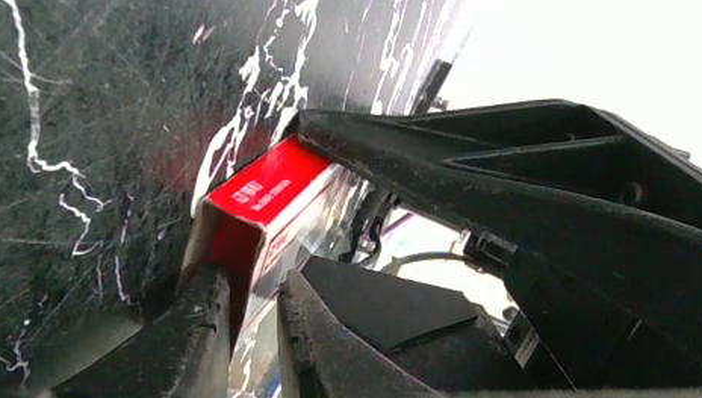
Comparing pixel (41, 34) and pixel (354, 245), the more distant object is pixel (354, 245).
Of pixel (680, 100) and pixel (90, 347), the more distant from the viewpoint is pixel (680, 100).
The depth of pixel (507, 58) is 0.73 m.
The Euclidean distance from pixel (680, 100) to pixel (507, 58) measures 0.17 m.
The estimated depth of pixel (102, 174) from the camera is 0.09 m.
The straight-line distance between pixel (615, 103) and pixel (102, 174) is 0.71 m.
